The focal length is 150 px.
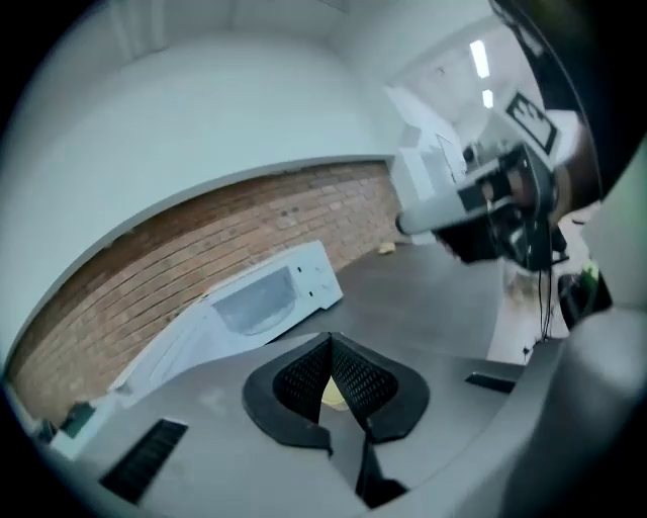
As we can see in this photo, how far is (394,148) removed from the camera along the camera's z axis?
3.499 feet

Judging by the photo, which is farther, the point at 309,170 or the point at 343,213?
the point at 343,213

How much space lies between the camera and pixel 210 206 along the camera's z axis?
0.604 metres

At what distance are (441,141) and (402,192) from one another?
1.916 metres

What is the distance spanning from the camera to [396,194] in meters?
1.281

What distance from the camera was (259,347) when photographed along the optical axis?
0.442 metres

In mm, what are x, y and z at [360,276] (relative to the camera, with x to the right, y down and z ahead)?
(181, 104, 773)

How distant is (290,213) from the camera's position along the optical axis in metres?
0.820

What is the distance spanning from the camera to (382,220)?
4.037ft

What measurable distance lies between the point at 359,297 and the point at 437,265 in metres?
0.377

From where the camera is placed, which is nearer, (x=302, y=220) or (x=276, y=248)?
(x=276, y=248)

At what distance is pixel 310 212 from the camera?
2.900 feet

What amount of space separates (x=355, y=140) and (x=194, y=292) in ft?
4.373

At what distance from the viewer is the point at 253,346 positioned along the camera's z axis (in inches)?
17.39

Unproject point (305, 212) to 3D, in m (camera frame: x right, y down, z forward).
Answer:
(-0.115, -0.256, 0.867)

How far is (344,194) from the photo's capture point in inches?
40.23

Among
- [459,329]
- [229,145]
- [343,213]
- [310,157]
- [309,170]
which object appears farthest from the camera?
[343,213]

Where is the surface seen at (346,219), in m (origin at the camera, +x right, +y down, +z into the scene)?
(0.142, -0.259, 1.023)

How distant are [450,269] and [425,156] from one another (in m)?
1.765

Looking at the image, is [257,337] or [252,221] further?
[252,221]

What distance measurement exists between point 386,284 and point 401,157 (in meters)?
1.163

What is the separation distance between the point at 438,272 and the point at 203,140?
3.721 ft

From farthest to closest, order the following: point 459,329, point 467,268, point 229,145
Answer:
point 229,145, point 467,268, point 459,329
